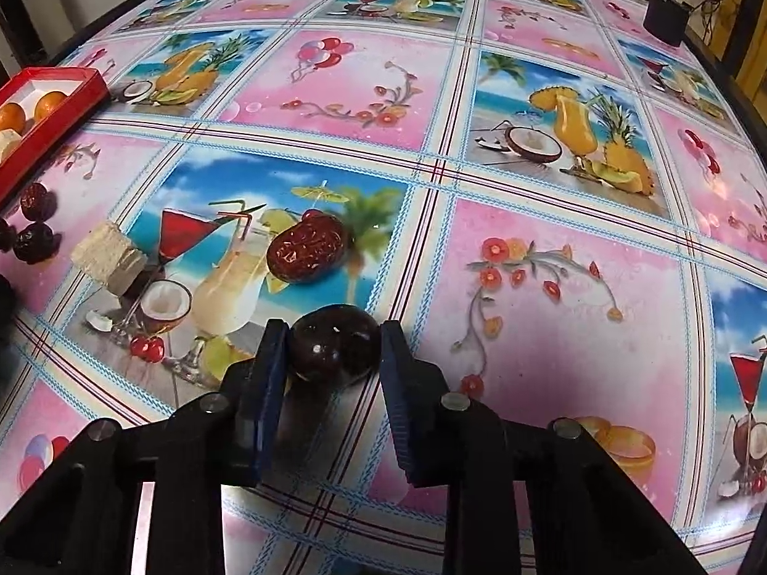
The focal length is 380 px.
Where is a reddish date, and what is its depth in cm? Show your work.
Location: (307, 249)
Endpoints: (275, 277), (342, 223)
Span in pixels = sqrt((342 - 275)**2 + (277 - 223)**2) = 86 px
Physical span ~ 3.2 cm
Depth = focal length * physical span / span in pixels = 380 * 3.2 / 86 = 14.1 cm
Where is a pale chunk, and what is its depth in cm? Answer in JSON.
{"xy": [110, 257], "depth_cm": 13.2}
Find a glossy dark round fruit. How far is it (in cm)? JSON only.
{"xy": [333, 352], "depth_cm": 10.9}
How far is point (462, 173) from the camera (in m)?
0.172
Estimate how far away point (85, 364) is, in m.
0.130
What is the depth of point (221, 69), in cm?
25.9
